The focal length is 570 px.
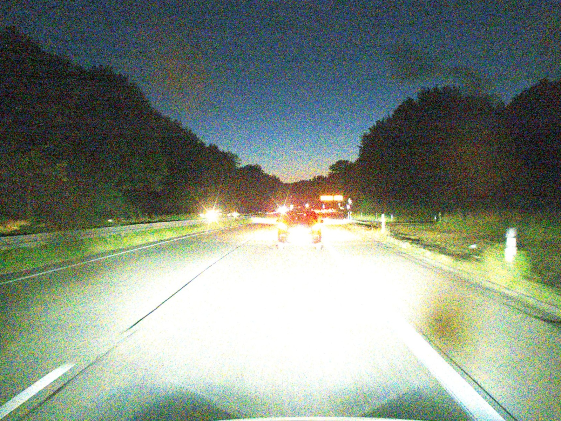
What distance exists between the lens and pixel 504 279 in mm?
11828

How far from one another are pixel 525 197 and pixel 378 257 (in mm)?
44524

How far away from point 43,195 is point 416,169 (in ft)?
147

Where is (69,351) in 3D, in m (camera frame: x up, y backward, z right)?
(-1.46, -6.25, -2.30)

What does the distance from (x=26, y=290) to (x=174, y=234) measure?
775 inches

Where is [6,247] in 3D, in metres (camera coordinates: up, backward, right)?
(-0.85, -13.92, -6.64)

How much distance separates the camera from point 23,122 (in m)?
50.9

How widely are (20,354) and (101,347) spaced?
819 millimetres

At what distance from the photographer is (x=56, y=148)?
174 feet

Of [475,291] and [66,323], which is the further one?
[475,291]

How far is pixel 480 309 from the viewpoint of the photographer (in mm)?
9010

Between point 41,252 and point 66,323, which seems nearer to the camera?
point 66,323

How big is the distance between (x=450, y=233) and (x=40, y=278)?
26324 millimetres

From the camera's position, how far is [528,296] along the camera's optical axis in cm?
1022

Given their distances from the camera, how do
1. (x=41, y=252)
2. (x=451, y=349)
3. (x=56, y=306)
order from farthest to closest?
(x=41, y=252) > (x=56, y=306) > (x=451, y=349)

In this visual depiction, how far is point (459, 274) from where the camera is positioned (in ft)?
47.0

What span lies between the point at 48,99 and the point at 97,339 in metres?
49.9

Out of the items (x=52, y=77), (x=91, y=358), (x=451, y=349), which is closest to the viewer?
(x=91, y=358)

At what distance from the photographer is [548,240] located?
77.9 ft

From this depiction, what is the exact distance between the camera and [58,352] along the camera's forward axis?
6212mm

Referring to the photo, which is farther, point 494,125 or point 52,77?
point 494,125

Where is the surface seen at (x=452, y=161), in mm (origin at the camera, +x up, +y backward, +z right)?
(5649, -67988, 20885)

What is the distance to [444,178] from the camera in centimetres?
6982
